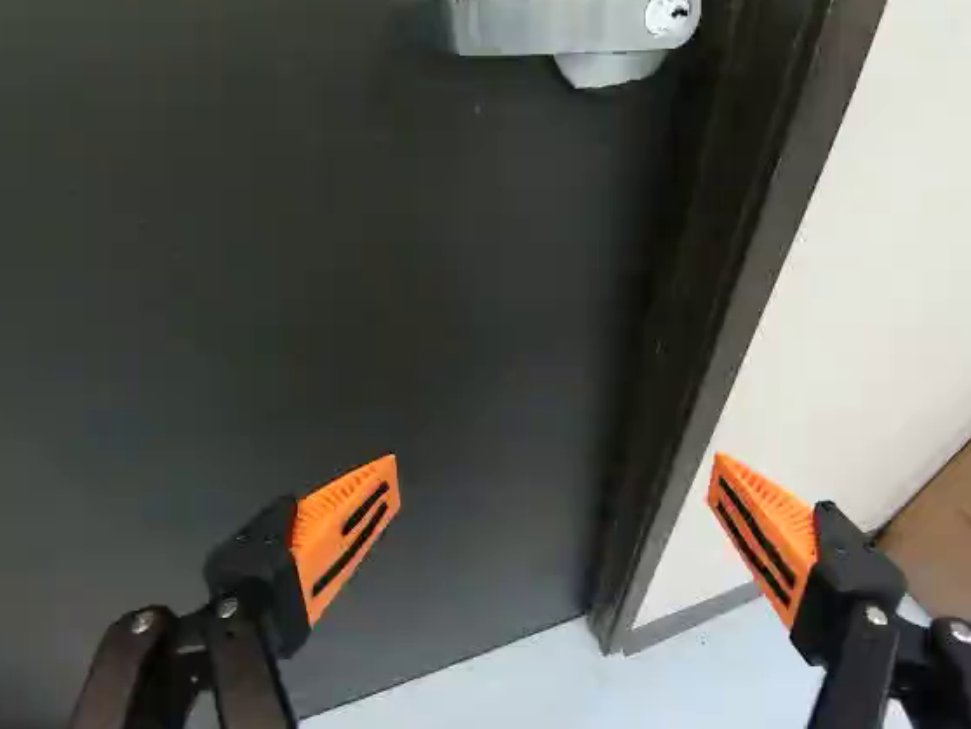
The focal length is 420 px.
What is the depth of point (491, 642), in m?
0.78
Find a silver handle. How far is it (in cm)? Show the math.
Pixel: (611, 14)
Endpoints: (441, 22), (699, 12)
Apparent size = √((699 - 441)² + (22 - 12)²) = 258 px
True size ≈ 11.9 cm
Depth = focal length · true size / apparent size = 420 · 11.9 / 258 = 19.4 cm
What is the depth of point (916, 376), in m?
0.49
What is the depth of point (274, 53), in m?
0.20
